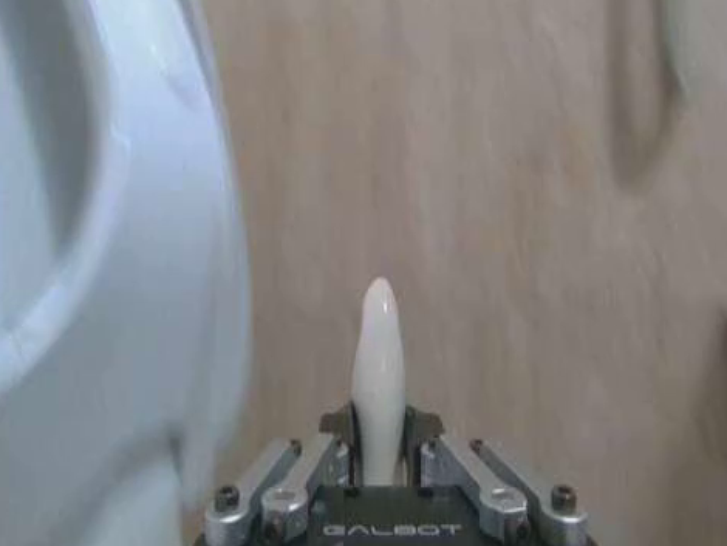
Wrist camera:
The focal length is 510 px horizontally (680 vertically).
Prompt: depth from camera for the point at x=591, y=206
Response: approx. 51.6 cm

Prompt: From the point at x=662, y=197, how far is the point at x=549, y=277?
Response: approx. 12.1 cm

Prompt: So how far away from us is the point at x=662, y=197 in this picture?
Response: approx. 49.4 cm

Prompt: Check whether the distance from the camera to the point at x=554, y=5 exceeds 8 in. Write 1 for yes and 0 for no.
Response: 1

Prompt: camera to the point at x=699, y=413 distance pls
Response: approx. 48.3 cm

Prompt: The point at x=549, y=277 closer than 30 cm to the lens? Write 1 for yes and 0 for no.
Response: 0

